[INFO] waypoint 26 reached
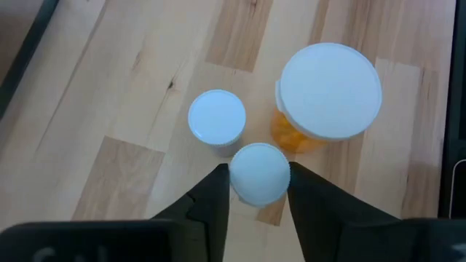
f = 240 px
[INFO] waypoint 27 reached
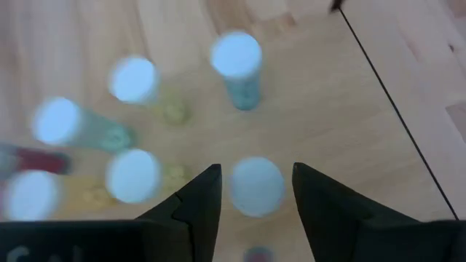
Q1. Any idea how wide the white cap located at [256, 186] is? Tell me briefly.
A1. The white cap located at [256, 186]: about 2.4 centimeters.

